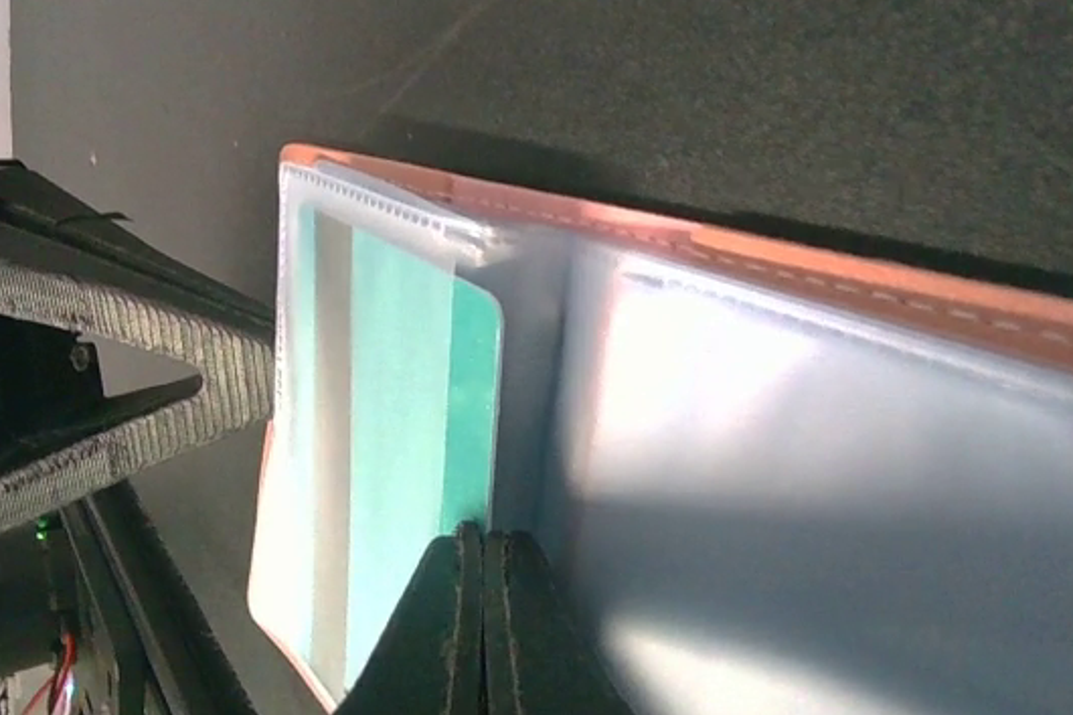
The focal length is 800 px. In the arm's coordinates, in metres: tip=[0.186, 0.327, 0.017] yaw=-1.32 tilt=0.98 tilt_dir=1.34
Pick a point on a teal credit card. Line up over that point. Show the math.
Teal credit card: pixel (393, 363)
Going straight down, the gripper lands at: (482, 576)
Gap right in the picture ≈ -0.023 m
Gap up in the picture ≈ 0.023 m
Picture right, in the arm's axes = (cos(yaw), sin(yaw)) = (cos(-1.32), sin(-1.32)) = (0.248, -0.969)
Picture up, in the arm's axes = (-sin(yaw), cos(yaw)) = (0.969, 0.248)
Move = gap right * picture right + gap up * picture up = -0.023 * (0.248, -0.969) + 0.023 * (0.969, 0.248) = (0.017, 0.028) m
Target = tip + move = (0.186, 0.327) + (0.017, 0.028) = (0.203, 0.355) m
Length of the move = sqrt(0.017^2 + 0.028^2) = 0.033 m
Lined up before the move (within 0.02 m)? 0.033 >= 0.02, so no
